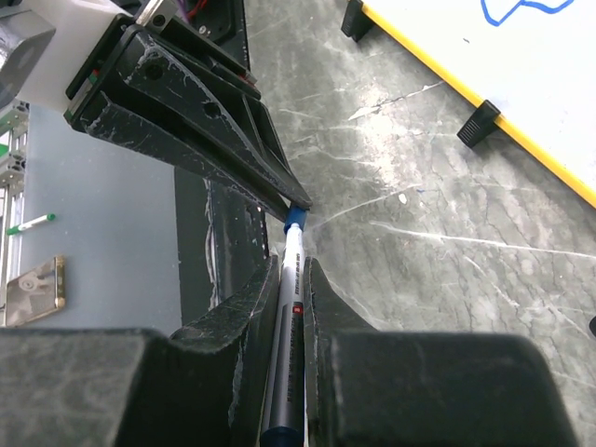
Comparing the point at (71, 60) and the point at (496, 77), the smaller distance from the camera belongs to the point at (71, 60).
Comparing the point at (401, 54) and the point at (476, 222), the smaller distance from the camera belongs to the point at (476, 222).
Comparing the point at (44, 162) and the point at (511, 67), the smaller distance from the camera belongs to the point at (511, 67).
